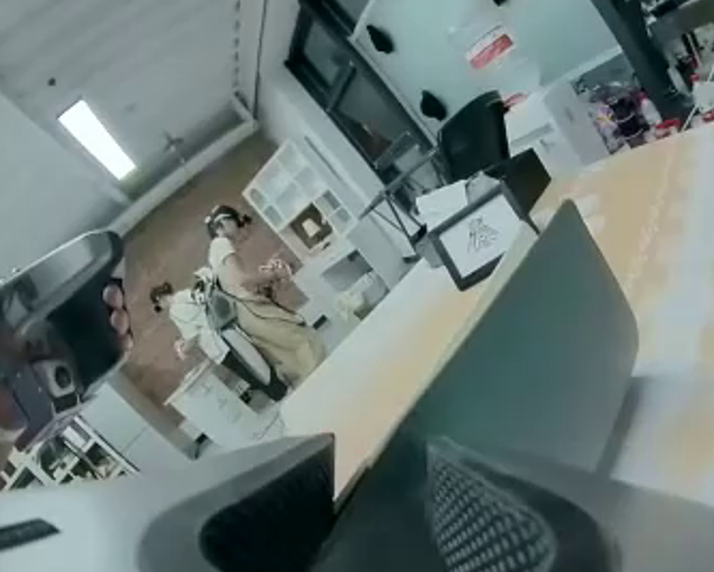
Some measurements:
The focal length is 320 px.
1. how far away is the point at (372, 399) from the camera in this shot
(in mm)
around 441 millimetres
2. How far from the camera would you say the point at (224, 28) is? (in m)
around 2.389 metres
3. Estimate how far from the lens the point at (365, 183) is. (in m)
around 3.490 metres
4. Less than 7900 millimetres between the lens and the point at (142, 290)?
yes
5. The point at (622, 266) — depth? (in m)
around 0.275 metres
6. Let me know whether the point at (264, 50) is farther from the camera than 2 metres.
yes
